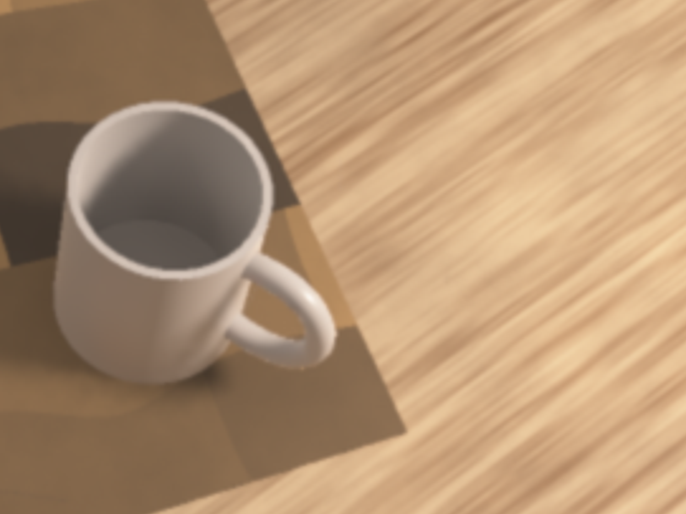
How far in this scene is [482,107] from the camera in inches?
33.99

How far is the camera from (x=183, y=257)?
802 mm

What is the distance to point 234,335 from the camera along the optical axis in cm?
77.0

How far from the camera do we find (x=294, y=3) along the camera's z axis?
87.2 centimetres

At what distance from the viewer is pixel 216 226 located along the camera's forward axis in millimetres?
793

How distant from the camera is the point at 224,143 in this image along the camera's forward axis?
0.750m

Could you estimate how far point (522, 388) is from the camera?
0.806m

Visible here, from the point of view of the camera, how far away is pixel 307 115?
0.848 meters
